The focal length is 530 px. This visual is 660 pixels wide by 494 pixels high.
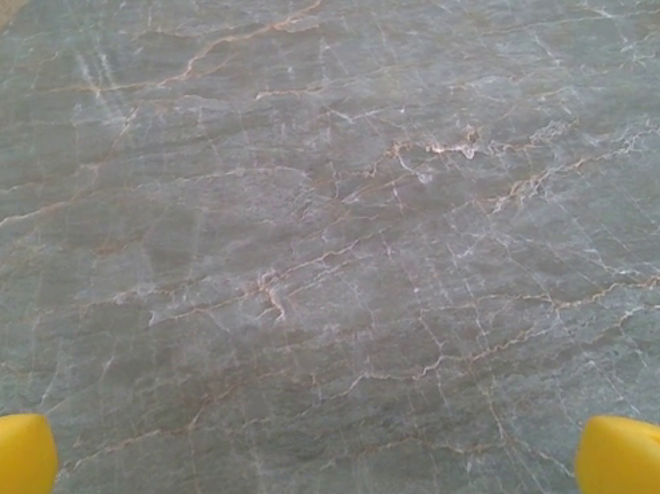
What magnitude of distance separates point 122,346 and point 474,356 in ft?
0.41

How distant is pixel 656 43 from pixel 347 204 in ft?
0.62

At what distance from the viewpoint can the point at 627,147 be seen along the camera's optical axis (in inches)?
9.10

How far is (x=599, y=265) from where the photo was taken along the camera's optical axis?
196mm

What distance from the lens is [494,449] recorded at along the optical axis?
15.9 cm

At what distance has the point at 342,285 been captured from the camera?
0.648ft

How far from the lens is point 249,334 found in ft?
0.62

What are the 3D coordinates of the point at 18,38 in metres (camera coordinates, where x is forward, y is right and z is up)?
(0.329, -0.202, 0.135)

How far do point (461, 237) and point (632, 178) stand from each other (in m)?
0.08

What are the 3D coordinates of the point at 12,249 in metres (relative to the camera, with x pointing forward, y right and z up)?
(0.219, -0.136, -0.001)

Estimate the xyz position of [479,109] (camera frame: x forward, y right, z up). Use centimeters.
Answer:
(25.3, 7.1, 6.6)

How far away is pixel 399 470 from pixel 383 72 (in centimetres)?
19.8

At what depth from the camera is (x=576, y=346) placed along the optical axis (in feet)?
0.58

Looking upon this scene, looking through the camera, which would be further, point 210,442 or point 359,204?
point 359,204

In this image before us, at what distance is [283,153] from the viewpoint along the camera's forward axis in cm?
24.4

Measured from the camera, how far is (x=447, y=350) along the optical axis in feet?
0.59

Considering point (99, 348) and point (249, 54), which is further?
point (249, 54)

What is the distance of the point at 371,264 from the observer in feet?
0.67

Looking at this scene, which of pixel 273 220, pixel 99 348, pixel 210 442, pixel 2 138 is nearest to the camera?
pixel 210 442

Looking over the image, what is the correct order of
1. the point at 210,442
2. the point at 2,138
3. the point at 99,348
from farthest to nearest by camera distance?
the point at 2,138 > the point at 99,348 > the point at 210,442

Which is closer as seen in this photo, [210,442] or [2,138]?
[210,442]

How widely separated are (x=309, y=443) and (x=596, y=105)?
201 mm

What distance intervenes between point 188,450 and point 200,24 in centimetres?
25.9
